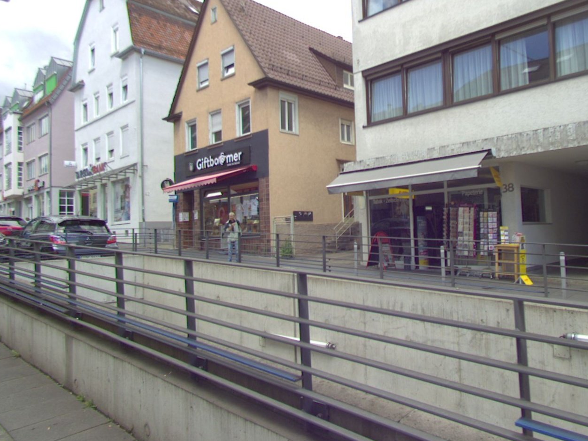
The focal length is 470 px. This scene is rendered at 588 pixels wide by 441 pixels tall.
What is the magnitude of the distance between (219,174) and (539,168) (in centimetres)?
1254

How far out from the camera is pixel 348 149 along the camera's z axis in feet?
70.3

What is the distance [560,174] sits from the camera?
43.9 ft

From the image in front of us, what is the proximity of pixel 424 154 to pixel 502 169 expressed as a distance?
2.33m

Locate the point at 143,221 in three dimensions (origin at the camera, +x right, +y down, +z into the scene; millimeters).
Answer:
(-8094, 26, 26332)

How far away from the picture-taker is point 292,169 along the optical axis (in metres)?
19.0

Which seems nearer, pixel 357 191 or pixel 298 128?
pixel 357 191

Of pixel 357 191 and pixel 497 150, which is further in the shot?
pixel 357 191

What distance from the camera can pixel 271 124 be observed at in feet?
60.2

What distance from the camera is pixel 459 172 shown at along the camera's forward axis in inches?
409

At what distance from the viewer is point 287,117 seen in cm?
1911

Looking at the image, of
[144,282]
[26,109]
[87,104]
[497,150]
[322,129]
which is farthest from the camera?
[26,109]

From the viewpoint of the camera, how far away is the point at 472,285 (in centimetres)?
1042

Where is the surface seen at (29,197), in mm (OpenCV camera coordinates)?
(-21783, -1887, 41051)

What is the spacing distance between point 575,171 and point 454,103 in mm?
4667

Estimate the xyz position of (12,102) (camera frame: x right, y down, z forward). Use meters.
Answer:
(-26.93, -11.12, 47.63)

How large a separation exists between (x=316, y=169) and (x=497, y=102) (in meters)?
9.53

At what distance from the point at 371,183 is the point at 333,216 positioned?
8142mm

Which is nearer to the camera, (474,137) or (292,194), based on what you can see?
(474,137)

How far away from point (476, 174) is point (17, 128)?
43002mm

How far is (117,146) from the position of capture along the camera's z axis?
28.3 meters

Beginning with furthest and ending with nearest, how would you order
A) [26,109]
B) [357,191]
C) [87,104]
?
[26,109], [87,104], [357,191]

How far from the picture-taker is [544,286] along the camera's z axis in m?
9.88
